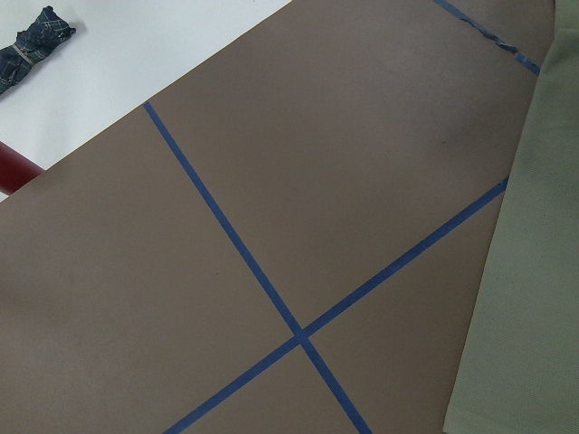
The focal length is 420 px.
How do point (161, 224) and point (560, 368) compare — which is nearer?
point (560, 368)

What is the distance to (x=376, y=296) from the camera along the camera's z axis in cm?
43.6

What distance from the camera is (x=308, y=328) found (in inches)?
17.25

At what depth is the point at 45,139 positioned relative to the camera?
0.759 metres

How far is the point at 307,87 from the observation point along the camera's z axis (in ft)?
1.826

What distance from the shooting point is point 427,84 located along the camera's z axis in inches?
20.42

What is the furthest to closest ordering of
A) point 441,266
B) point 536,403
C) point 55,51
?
1. point 55,51
2. point 441,266
3. point 536,403

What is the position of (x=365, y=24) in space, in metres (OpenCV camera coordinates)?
(0.104, -0.266, 0.574)

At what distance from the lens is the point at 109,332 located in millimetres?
484

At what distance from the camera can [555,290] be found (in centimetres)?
40.1

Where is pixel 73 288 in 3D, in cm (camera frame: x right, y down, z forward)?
(-26.5, 8.5, 51.6)

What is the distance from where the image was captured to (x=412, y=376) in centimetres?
40.1

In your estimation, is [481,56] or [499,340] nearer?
[499,340]

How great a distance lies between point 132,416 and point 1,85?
722mm

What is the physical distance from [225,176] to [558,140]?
382mm

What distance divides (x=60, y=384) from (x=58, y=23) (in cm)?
69.9

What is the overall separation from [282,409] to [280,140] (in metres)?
0.311

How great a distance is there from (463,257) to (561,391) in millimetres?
144

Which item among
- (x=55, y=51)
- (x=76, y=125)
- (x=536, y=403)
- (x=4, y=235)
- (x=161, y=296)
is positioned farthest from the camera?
(x=55, y=51)

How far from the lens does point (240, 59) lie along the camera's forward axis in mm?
599

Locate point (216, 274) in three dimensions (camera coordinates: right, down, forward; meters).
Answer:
(-0.084, 0.063, 0.484)

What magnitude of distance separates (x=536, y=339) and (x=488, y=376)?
5.7 centimetres

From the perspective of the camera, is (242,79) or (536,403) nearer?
(536,403)
